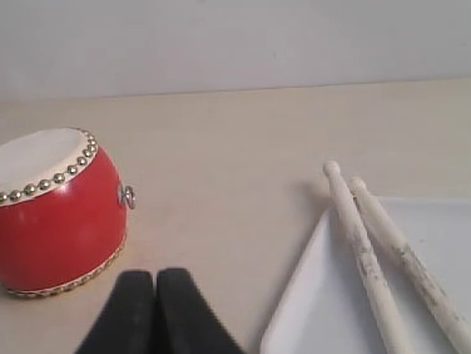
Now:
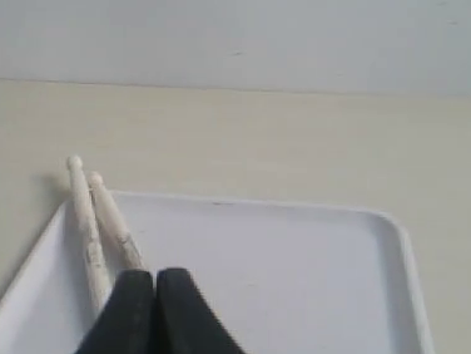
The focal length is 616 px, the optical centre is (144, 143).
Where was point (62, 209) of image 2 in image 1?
[325, 217]
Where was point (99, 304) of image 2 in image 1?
[384, 318]
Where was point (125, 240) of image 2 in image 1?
[404, 251]
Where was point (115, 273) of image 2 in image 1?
[396, 285]
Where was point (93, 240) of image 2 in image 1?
[366, 250]
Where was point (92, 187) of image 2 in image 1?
[355, 194]
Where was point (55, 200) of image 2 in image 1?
[316, 208]
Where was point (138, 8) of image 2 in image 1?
out of view
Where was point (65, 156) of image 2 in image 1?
[321, 163]
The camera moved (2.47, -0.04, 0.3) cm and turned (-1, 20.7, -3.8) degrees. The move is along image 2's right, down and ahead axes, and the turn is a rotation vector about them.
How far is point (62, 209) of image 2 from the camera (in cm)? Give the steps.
In image 1: (325, 217)
Lens distortion: small
Without the rotation = (325, 217) rotated by (1, -20.7, 3.8) degrees = (93, 208)
Shift in x = 93 - 62 = 31 px
Pixels from centre = 93 - 144 = -51 px
Depth = (focal length * move right - pixels from centre * move ahead) / shift = (616 * 2.47 - (-51) * 0.3) / 31 = (1521.52 - (-15.3)) / 31 = 1536.82 / 31 = 49.6 cm
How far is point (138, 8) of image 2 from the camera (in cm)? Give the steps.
In image 1: out of view, so can't triangulate
Estimated depth ≈ 70.0 cm
